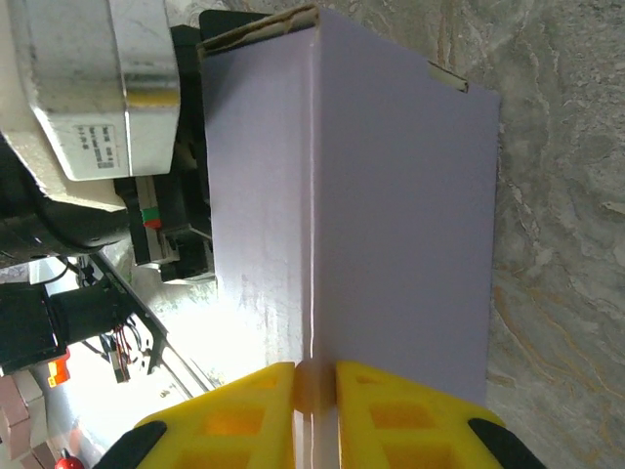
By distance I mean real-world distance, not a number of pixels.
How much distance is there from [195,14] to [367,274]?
0.982 ft

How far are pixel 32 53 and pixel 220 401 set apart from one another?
0.068m

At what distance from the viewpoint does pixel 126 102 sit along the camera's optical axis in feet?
0.241

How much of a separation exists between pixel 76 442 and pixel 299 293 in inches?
32.50

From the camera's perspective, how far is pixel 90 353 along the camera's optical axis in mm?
576

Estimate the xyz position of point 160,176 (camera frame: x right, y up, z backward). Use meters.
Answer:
(-0.049, 0.019, -0.121)

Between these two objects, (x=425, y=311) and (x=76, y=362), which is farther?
(x=76, y=362)

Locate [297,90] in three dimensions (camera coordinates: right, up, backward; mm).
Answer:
(-4, 32, -85)

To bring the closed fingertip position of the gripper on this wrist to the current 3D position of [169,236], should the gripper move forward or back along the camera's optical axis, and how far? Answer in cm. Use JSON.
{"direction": "forward", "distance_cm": 3.2}

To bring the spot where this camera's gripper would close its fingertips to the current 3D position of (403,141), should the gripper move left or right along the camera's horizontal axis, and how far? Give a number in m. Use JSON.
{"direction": "right", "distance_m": 0.025}

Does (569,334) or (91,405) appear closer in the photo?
(569,334)

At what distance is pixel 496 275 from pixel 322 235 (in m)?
0.142

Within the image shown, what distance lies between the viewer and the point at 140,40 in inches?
2.78

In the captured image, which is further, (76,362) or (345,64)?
(76,362)

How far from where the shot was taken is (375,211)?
10.3 centimetres

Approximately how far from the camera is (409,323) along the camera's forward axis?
12.4 centimetres

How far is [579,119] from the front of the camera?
163 millimetres

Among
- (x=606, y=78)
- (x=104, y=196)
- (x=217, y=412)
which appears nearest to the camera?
(x=217, y=412)

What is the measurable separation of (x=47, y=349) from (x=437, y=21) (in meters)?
0.453

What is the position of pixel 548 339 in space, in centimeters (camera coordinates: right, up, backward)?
(11.4, -5.1, -18.4)

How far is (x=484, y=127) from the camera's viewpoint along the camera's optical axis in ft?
0.548

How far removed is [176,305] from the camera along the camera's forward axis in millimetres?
394

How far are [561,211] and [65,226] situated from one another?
211 mm

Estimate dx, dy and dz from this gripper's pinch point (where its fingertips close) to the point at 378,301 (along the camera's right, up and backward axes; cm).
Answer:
(1.7, 1.7, -1.5)

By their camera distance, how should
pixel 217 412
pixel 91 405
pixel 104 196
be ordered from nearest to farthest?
1. pixel 217 412
2. pixel 104 196
3. pixel 91 405

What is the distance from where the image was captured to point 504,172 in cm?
18.5

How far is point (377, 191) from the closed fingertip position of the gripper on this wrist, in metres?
0.051
